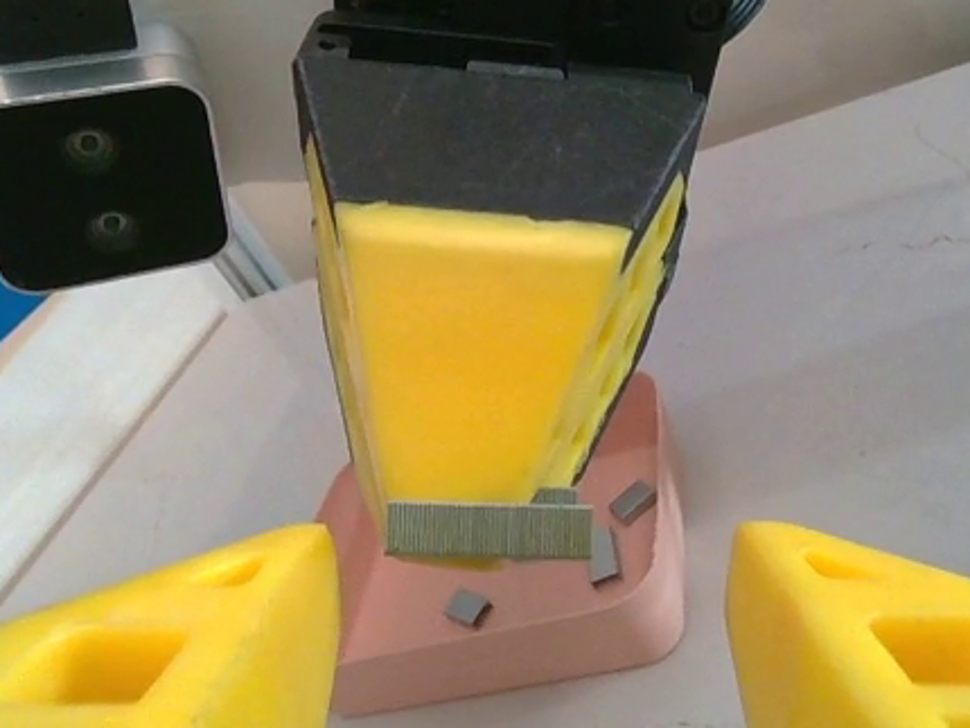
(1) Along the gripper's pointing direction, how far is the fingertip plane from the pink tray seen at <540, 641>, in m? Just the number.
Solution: 0.158
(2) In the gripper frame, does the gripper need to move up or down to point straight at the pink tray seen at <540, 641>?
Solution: down
